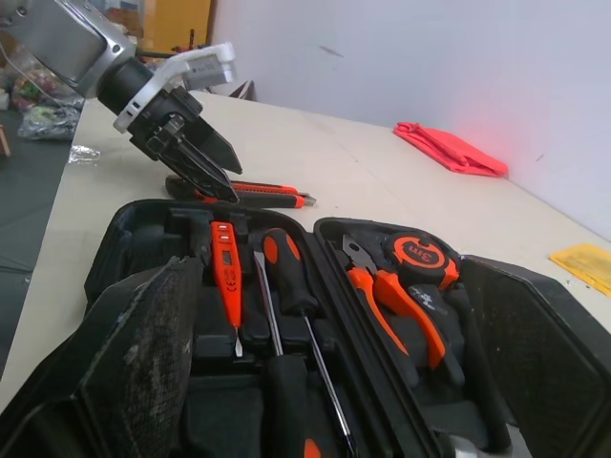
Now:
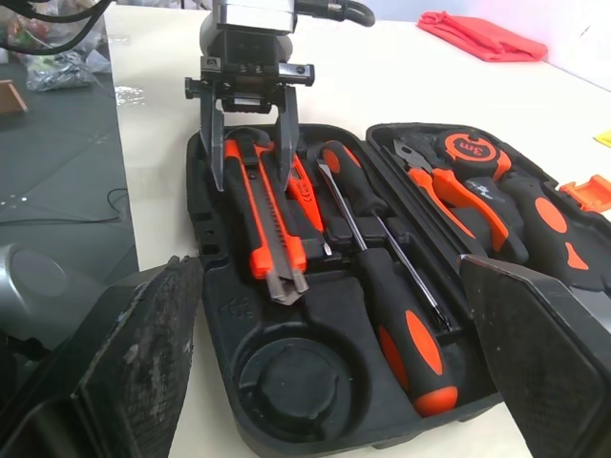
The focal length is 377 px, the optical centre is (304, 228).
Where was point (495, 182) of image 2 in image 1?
[440, 292]
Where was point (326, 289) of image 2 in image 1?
[219, 401]
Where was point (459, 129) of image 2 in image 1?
[412, 232]
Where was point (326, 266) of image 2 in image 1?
[235, 369]
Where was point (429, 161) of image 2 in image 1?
[375, 261]
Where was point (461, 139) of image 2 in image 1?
[411, 243]
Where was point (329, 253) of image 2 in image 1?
[240, 354]
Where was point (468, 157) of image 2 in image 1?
[415, 262]
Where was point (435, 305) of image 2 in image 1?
[347, 434]
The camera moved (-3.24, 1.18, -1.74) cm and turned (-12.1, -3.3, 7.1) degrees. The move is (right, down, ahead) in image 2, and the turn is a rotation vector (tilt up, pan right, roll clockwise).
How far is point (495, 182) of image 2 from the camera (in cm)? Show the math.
Same point in image 1: (440, 292)
Lens distortion: small
With the camera's turn undone = (440, 292) rotated by (12.1, 3.3, -7.1) degrees = (466, 194)
Disparity in x = 466 - 495 = -29 px
Pixels from centre = 466 - 304 = 162 px
Depth = (focal length · move right - pixels from centre · move ahead) / disparity = (377 · (-3.24) - 162 · (-1.74)) / (-29) = (-1221.48 - (-281.88)) / (-29) = -939.6 / (-29) = 32.4 cm
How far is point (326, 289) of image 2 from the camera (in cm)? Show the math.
Same point in image 1: (219, 401)
Lens distortion: small
With the camera's turn undone = (219, 401) rotated by (12.1, 3.3, -7.1) degrees = (262, 318)
Disparity in x = 262 - 326 = -64 px
Pixels from centre = 262 - 304 = -42 px
Depth = (focal length · move right - pixels from centre · move ahead) / disparity = (377 · (-3.24) - (-42) · (-1.74)) / (-64) = (-1221.48 - 73.08) / (-64) = -1294.56 / (-64) = 20.2 cm
